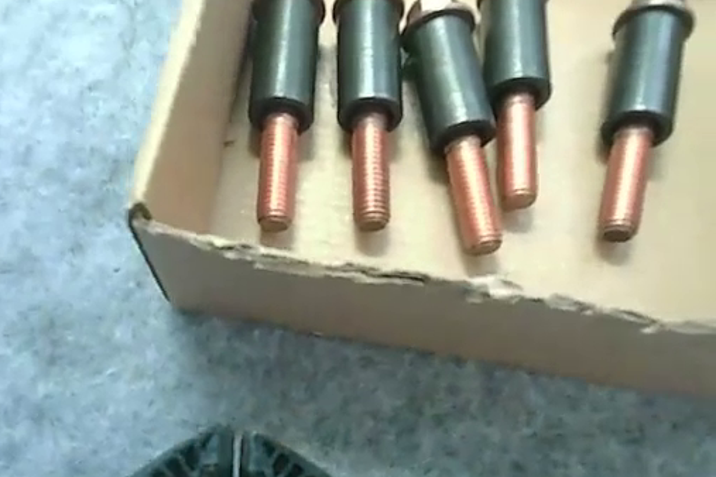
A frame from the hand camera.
| object length the copper bolt at (466, 162) | 3 cm. |
| est. length of the copper-coloured bolt at (278, 170) | 3 cm. |
| camera range to the cardboard box | 11 cm. |
